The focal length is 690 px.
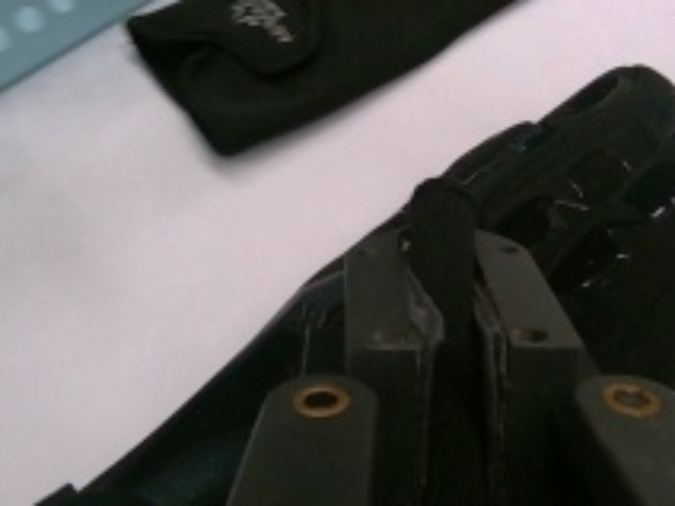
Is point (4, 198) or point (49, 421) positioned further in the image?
point (4, 198)

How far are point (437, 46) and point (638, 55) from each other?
0.243 ft

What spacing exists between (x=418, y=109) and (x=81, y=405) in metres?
0.15

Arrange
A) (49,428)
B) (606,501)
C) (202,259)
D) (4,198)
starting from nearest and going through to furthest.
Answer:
1. (606,501)
2. (49,428)
3. (202,259)
4. (4,198)

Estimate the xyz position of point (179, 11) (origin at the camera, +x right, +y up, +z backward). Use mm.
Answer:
(-61, 95, -273)

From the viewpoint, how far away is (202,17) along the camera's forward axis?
0.27 m

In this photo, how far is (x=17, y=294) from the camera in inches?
9.03

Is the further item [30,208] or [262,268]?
[30,208]

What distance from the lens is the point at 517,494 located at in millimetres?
76

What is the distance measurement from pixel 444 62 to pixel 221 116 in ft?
0.28

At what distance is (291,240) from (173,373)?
0.182 ft

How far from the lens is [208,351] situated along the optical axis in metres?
0.21

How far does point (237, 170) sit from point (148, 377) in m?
0.08

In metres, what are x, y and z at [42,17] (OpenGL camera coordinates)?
(-0.116, 0.093, -0.279)

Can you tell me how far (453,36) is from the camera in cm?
26.5

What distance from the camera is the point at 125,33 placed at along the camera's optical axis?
27.6 centimetres

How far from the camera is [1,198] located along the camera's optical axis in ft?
0.83

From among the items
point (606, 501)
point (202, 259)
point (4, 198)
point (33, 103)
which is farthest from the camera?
point (33, 103)

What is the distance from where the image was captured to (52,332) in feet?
0.72

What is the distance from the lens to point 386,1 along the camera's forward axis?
0.865 ft

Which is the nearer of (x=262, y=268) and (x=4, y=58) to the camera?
(x=262, y=268)

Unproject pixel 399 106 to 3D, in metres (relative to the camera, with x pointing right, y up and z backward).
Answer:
(0.023, 0.053, -0.251)
